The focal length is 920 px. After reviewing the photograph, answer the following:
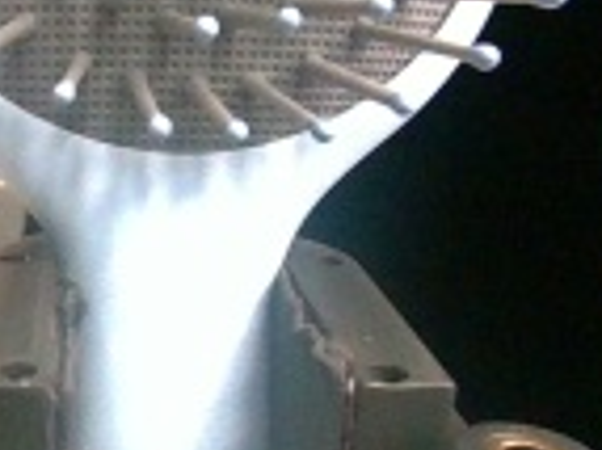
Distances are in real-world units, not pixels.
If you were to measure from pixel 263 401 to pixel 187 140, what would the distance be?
0.028 meters

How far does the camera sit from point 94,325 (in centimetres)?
9.0

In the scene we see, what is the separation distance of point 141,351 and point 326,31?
36 mm

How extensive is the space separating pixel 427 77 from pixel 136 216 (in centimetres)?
3.1

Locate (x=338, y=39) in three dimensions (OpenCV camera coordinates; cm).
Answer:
(0.3, -1.8, 9.2)

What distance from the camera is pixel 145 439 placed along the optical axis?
0.303 ft

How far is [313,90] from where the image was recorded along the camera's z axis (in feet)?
0.301

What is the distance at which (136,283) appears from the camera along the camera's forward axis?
0.296 ft

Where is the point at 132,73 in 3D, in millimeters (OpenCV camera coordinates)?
(-16, -14, 86)

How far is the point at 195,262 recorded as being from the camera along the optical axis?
9.1cm

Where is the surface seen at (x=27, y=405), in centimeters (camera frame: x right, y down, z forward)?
(-2.2, 1.5, 7.2)

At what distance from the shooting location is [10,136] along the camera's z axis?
0.281 feet

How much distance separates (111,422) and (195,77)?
36 millimetres

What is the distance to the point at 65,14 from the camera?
0.276 ft

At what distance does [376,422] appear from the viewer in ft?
0.257

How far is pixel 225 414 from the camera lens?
0.310ft
